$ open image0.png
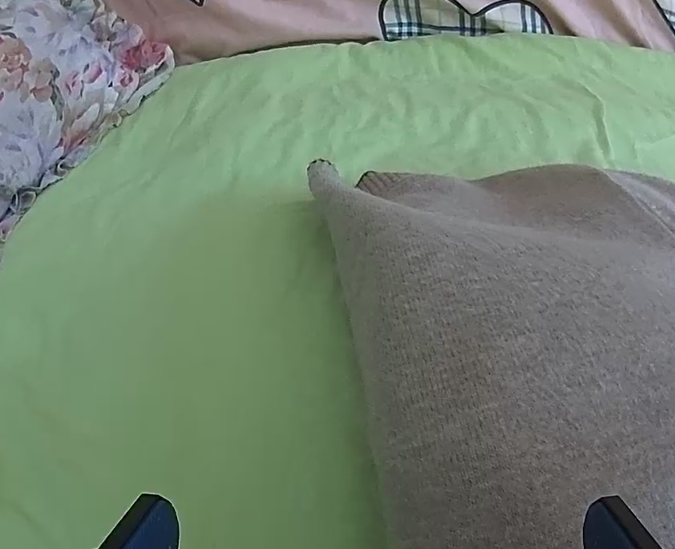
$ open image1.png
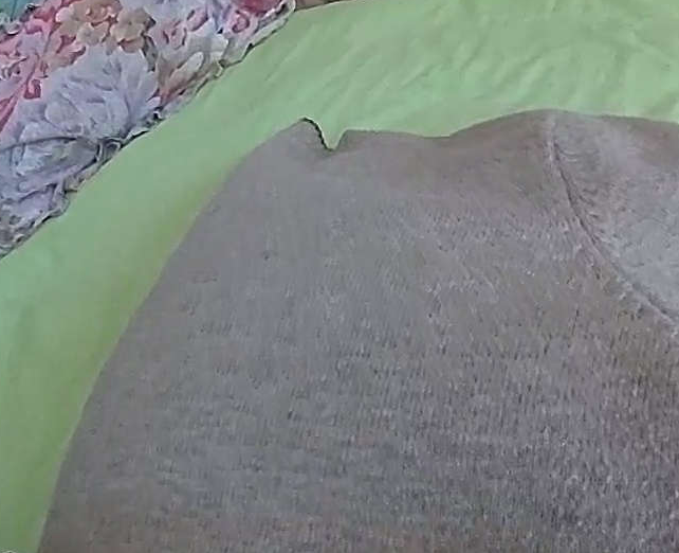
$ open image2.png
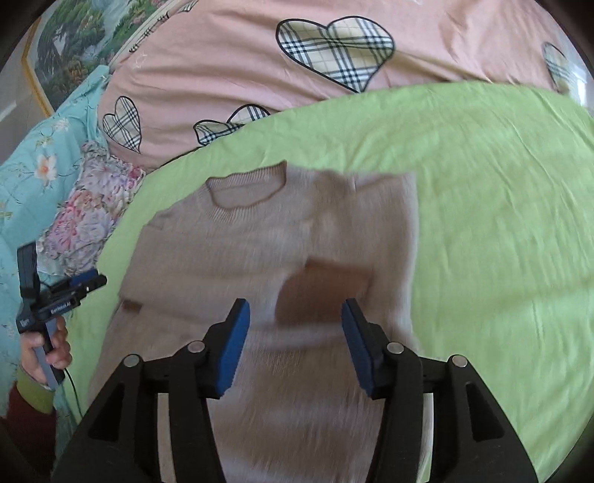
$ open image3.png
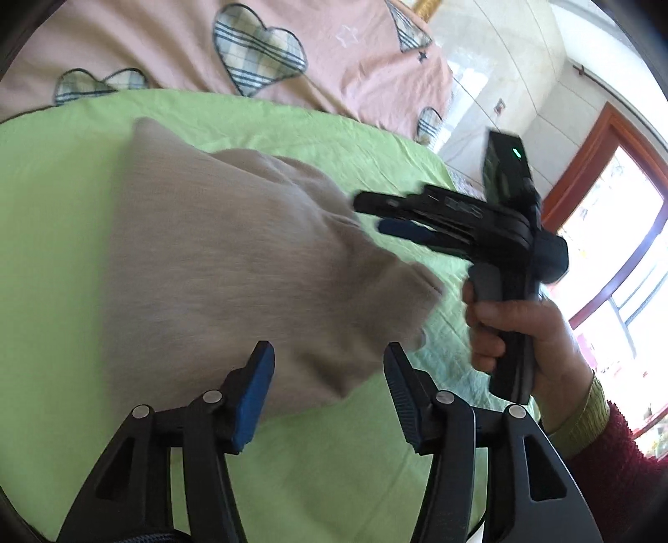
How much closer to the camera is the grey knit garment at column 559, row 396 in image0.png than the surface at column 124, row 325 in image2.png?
13.8 centimetres
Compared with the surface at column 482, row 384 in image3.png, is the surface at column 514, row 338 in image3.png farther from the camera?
no
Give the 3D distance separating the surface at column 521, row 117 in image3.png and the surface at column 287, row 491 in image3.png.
193.4 centimetres
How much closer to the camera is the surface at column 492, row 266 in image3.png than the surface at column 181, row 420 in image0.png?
7.3 centimetres
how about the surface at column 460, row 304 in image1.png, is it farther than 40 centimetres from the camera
no
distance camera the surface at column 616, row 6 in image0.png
45.4 centimetres
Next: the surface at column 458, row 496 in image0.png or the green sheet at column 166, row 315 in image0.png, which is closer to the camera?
the surface at column 458, row 496 in image0.png
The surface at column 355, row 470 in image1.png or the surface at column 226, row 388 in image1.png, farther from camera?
the surface at column 226, row 388 in image1.png
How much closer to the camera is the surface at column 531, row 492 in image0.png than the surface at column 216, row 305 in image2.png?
9.7 centimetres
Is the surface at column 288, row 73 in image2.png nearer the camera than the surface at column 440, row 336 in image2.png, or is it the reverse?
the surface at column 440, row 336 in image2.png
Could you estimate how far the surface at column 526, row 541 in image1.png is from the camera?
13.8 centimetres
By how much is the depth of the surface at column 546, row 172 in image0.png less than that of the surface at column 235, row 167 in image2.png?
11.4 centimetres
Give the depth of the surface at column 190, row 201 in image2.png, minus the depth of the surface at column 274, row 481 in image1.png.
20.8 centimetres
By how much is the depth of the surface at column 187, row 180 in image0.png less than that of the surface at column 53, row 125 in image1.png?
20.4 centimetres
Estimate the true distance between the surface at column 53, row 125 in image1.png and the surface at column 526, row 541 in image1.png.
60.1 centimetres
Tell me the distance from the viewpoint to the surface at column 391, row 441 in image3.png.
15.8 centimetres
